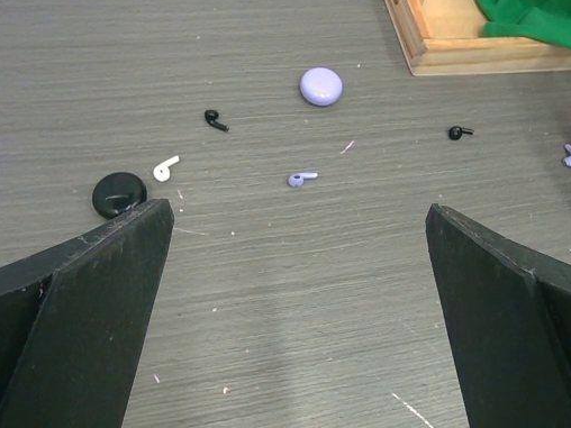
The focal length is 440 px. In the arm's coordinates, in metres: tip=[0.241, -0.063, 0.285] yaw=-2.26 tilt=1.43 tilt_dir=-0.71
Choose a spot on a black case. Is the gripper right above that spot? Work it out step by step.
Black case: at (119, 196)
Spot straight below the gripper: (260, 342)
Gap right in the image ≈ -0.138 m
Gap up in the image ≈ 0.121 m
Image right, in the arm's axes = (cos(yaw), sin(yaw)) = (cos(-2.26), sin(-2.26)) = (-0.636, -0.772)
Image up, in the arm's axes = (-sin(yaw), cos(yaw)) = (0.772, -0.636)
Move = gap right * image right + gap up * image up = -0.138 * (-0.636, -0.772) + 0.121 * (0.772, -0.636) = (0.181, 0.030) m
New position = tip + move = (0.241, -0.063) + (0.181, 0.030) = (0.422, -0.033) m
Distance to move = sqrt(0.181^2 + 0.030^2) = 0.183 m
Lined up (within 0.02 m)? 0.183 >= 0.02, so no
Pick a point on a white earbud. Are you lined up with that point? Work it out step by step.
White earbud: at (165, 166)
Spot straight below the gripper: (260, 342)
Gap right in the image ≈ -0.104 m
Gap up in the image ≈ 0.161 m
Image right, in the arm's axes = (cos(yaw), sin(yaw)) = (cos(-2.26), sin(-2.26)) = (-0.636, -0.772)
Image up, in the arm's axes = (-sin(yaw), cos(yaw)) = (0.772, -0.636)
Move = gap right * image right + gap up * image up = -0.104 * (-0.636, -0.772) + 0.161 * (0.772, -0.636) = (0.190, -0.022) m
New position = tip + move = (0.241, -0.063) + (0.190, -0.022) = (0.431, -0.085) m
Distance to move = sqrt(0.190^2 + (-0.022)^2) = 0.191 m
Lined up (within 0.02 m)? 0.191 >= 0.02, so no
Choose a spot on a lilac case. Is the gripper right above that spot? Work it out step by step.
Lilac case: at (320, 85)
Spot straight below the gripper: (260, 342)
Gap right in the image ≈ 0.052 m
Gap up in the image ≈ 0.271 m
Image right, in the arm's axes = (cos(yaw), sin(yaw)) = (cos(-2.26), sin(-2.26)) = (-0.636, -0.772)
Image up, in the arm's axes = (-sin(yaw), cos(yaw)) = (0.772, -0.636)
Move = gap right * image right + gap up * image up = 0.052 * (-0.636, -0.772) + 0.271 * (0.772, -0.636) = (0.176, -0.213) m
New position = tip + move = (0.241, -0.063) + (0.176, -0.213) = (0.417, -0.276) m
Distance to move = sqrt(0.176^2 + (-0.213)^2) = 0.276 m
Lined up (within 0.02 m)? 0.276 >= 0.02, so no
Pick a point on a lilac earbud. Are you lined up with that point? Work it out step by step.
Lilac earbud: at (301, 179)
Spot straight below the gripper: (260, 342)
Gap right in the image ≈ 0.033 m
Gap up in the image ≈ 0.157 m
Image right, in the arm's axes = (cos(yaw), sin(yaw)) = (cos(-2.26), sin(-2.26)) = (-0.636, -0.772)
Image up, in the arm's axes = (-sin(yaw), cos(yaw)) = (0.772, -0.636)
Move = gap right * image right + gap up * image up = 0.033 * (-0.636, -0.772) + 0.157 * (0.772, -0.636) = (0.100, -0.125) m
New position = tip + move = (0.241, -0.063) + (0.100, -0.125) = (0.341, -0.188) m
Distance to move = sqrt(0.100^2 + (-0.125)^2) = 0.160 m
Lined up (within 0.02 m)? 0.160 >= 0.02, so no
